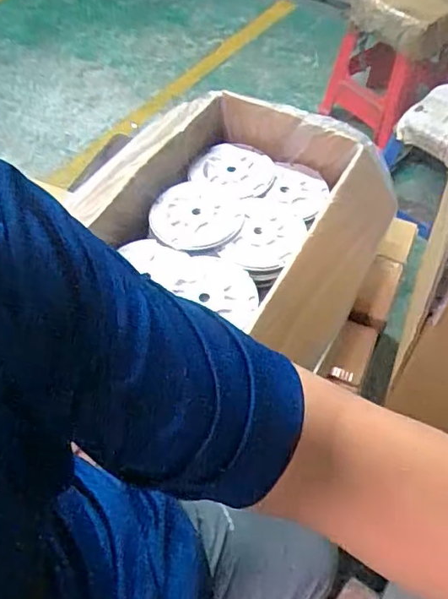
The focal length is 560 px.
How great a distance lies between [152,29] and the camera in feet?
7.466

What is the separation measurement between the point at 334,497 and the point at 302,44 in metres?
2.185

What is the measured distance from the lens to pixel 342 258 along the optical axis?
2.400 feet

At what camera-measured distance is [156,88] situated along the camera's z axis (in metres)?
2.195

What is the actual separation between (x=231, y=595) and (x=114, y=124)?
179.1 centimetres

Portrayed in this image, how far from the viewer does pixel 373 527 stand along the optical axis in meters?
0.300

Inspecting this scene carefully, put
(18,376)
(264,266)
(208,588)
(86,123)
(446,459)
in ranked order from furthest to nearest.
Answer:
1. (86,123)
2. (264,266)
3. (208,588)
4. (446,459)
5. (18,376)

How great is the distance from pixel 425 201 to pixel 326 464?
1678 millimetres

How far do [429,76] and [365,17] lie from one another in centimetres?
28.2

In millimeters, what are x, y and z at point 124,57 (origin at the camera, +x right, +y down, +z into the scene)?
(-403, -977, 2231)

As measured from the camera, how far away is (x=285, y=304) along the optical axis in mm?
737

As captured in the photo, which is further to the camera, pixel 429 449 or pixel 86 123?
pixel 86 123

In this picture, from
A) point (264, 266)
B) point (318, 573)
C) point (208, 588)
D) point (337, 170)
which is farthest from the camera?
point (337, 170)

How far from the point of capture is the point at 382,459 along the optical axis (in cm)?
29.5

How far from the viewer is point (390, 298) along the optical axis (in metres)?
0.924

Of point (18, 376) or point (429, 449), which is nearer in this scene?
point (18, 376)

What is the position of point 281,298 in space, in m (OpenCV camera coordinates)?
(0.076, -0.001, 0.738)

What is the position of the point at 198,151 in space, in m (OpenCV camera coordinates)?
(-0.042, -0.245, 0.917)

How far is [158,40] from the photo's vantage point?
7.359 feet

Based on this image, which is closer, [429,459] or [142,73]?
[429,459]

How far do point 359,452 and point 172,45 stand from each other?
219.5cm

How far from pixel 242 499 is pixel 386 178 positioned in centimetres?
59.2

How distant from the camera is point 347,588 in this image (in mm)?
842
